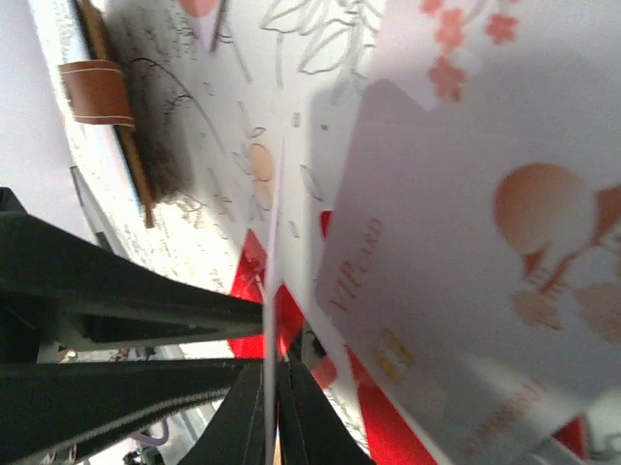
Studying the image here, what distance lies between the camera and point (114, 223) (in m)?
0.42

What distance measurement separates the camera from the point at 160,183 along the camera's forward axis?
214 mm

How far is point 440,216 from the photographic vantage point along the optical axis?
6.8 cm

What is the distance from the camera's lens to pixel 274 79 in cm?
9.9

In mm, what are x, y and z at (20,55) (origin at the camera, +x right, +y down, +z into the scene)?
(-413, -253, 556)

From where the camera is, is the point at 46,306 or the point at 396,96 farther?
the point at 46,306

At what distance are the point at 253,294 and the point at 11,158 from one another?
0.66m

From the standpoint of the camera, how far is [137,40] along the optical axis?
17.6 cm

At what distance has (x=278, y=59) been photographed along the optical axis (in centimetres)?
9.4

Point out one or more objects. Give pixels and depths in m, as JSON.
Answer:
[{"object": "white credit card", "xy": [275, 242], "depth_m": 0.120}]

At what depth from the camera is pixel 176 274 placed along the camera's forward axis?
0.25 m

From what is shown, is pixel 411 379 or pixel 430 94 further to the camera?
pixel 411 379

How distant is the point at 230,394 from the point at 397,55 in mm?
64

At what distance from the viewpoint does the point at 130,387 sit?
0.09 metres

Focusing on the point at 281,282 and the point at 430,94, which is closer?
the point at 430,94

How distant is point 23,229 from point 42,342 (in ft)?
0.15

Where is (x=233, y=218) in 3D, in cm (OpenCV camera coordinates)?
(-2.7, -0.5, 14.5)
